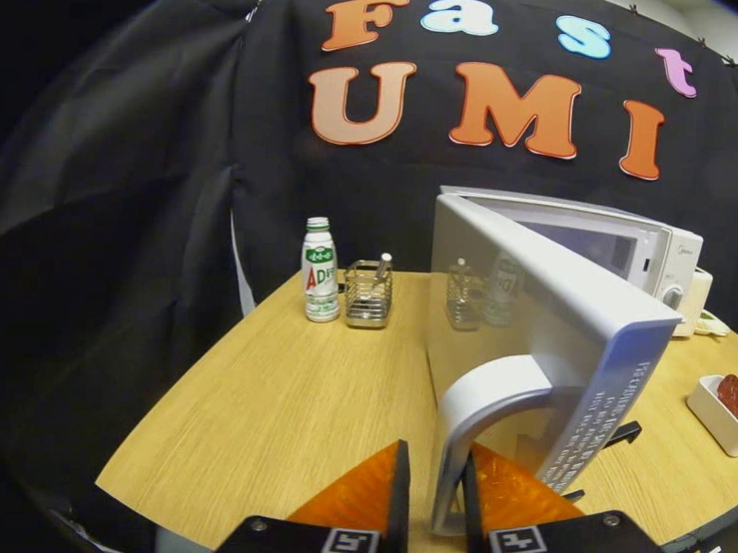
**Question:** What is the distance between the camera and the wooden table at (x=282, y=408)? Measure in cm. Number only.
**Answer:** 34.1

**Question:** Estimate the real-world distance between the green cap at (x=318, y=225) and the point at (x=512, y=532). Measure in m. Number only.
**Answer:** 0.517

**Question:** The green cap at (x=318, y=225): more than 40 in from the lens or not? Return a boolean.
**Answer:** false

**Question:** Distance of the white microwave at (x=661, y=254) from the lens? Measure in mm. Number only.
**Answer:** 342

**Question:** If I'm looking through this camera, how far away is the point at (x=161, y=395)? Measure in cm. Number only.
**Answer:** 69.7

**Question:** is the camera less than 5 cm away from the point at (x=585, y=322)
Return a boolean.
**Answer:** false

